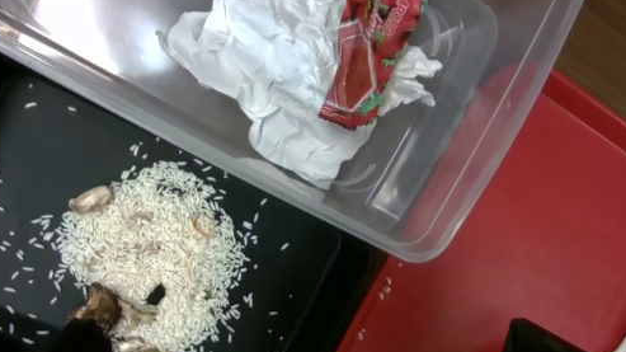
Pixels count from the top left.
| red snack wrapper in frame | yes |
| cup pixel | not visible |
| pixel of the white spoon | no white spoon in this image |
